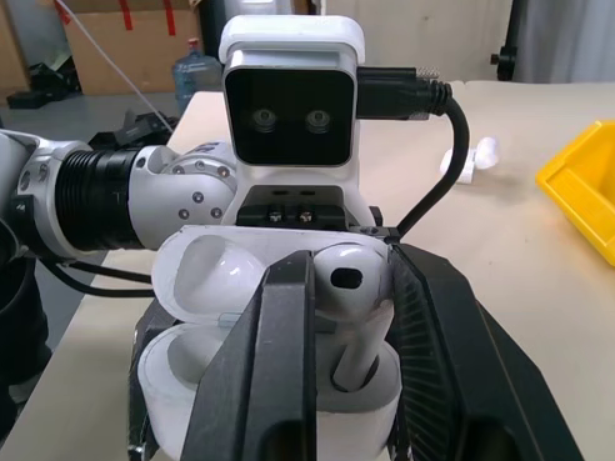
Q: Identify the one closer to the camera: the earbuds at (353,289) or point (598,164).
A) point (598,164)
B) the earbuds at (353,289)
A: B
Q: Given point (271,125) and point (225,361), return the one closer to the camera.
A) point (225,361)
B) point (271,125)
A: A
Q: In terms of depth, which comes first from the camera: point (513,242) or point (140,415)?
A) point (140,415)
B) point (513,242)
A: A
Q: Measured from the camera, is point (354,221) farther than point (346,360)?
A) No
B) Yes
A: B
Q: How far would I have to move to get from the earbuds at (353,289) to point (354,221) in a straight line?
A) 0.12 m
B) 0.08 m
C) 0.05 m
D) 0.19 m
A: B
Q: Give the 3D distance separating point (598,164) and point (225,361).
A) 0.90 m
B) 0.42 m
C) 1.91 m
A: B
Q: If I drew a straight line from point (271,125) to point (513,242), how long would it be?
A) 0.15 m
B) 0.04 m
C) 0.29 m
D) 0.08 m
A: C
